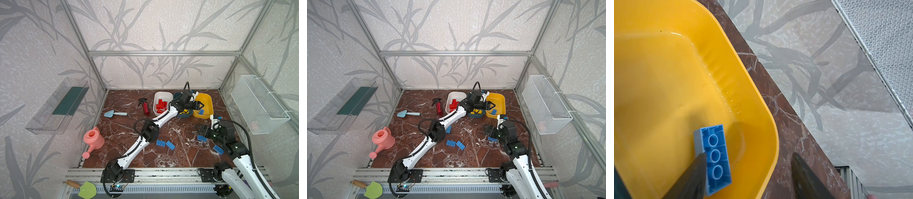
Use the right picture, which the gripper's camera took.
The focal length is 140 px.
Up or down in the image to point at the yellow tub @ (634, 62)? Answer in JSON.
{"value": "up"}

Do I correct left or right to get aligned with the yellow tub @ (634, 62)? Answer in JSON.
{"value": "left"}

